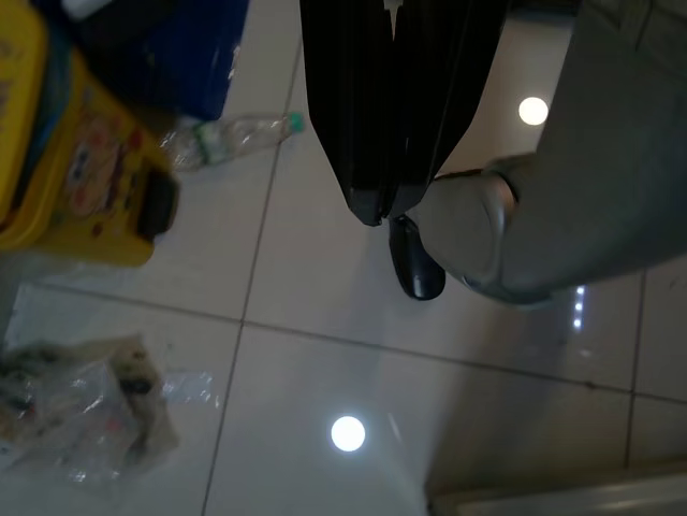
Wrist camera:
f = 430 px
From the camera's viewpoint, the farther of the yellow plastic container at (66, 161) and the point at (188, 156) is the point at (188, 156).
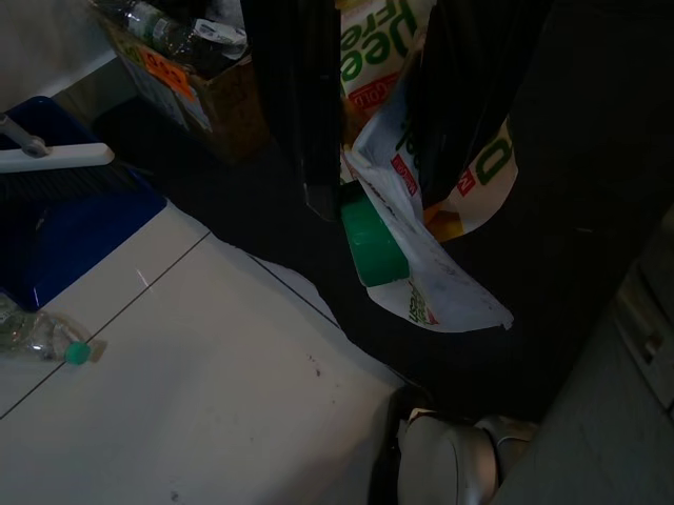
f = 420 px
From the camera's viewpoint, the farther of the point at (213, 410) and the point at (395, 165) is the point at (213, 410).
